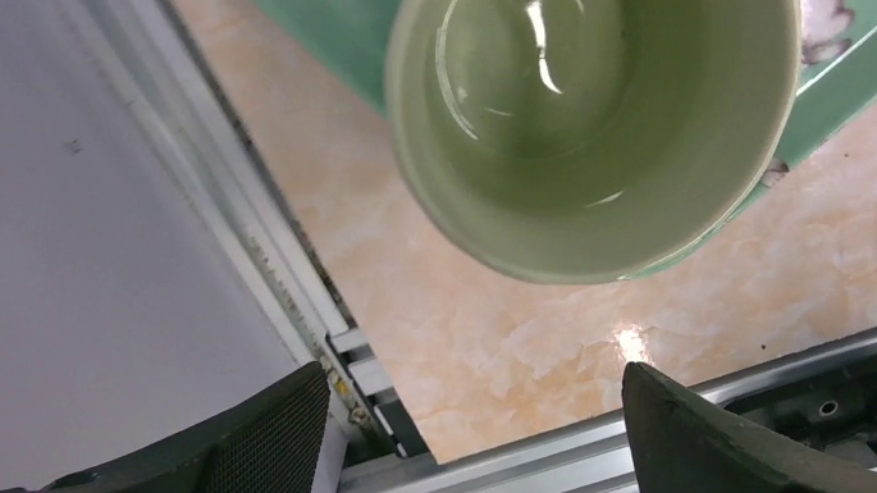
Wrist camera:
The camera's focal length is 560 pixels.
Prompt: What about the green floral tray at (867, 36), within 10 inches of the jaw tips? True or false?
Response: true

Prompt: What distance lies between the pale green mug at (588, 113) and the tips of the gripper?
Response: about 4.4 inches

